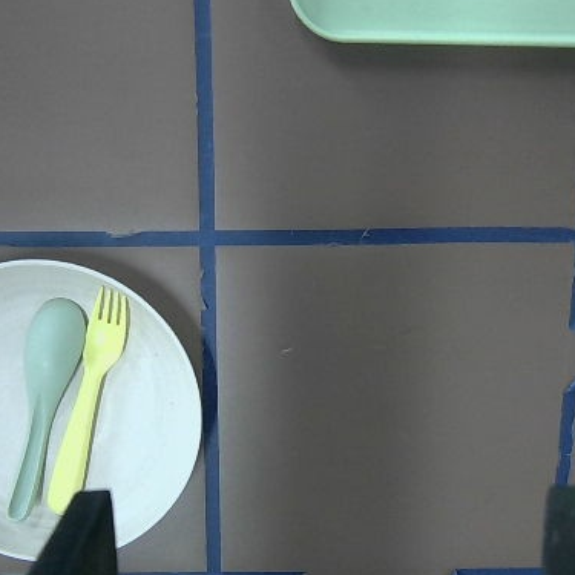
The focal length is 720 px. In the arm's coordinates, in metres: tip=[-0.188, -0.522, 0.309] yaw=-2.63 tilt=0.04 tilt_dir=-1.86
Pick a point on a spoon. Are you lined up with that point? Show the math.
Spoon: pixel (57, 328)
Spot straight below the gripper: (292, 307)
Error right in the image ≈ -0.149 m
Error up in the image ≈ -0.009 m
Image right, in the arm's axes = (cos(yaw), sin(yaw)) = (cos(-2.63), sin(-2.63)) = (-0.872, -0.490)
Image up, in the arm's axes = (-sin(yaw), cos(yaw)) = (0.490, -0.872)
Move = error right * image right + error up * image up = -0.149 * (-0.872, -0.490) + (-0.009) * (0.490, -0.872) = (0.126, 0.081) m
New position = tip + move = (-0.188, -0.522) + (0.126, 0.081) = (-0.062, -0.441) m
Distance to move = sqrt(0.126^2 + 0.081^2) = 0.150 m
Lined up (within 0.02 m)? 0.150 >= 0.02, so no
